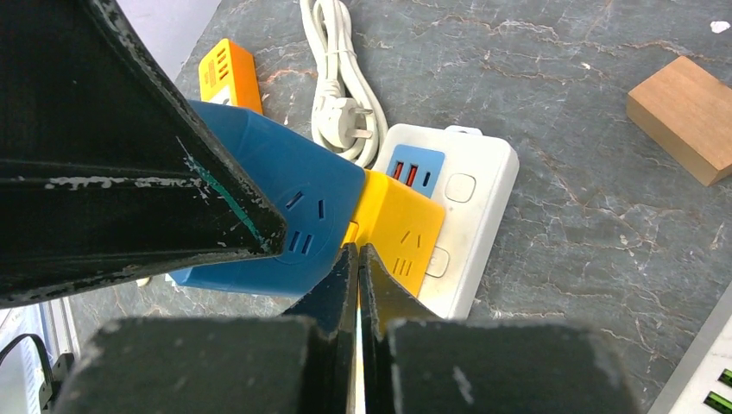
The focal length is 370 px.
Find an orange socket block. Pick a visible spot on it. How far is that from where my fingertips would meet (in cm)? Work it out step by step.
Where the fingertips would meet: at (360, 250), depth ≈ 15.0 cm
Orange socket block: at (227, 75), depth ≈ 34.9 cm
Forward = object depth - fingertip depth = 34.9 - 15.0 = 19.9 cm
Right of the fingertips ≈ -12.7 cm
Down from the fingertips ≈ -14.2 cm
Straight-line distance = √(forward² + right² + down²) = √(19.9² + (-12.7)² + (-14.2)²) = 27.5 cm
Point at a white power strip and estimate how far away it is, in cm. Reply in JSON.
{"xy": [476, 177], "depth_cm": 19.5}
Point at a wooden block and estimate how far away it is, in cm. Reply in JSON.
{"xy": [679, 103], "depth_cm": 15.9}
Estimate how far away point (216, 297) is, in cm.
33.4
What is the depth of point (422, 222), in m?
0.18
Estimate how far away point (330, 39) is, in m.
0.29
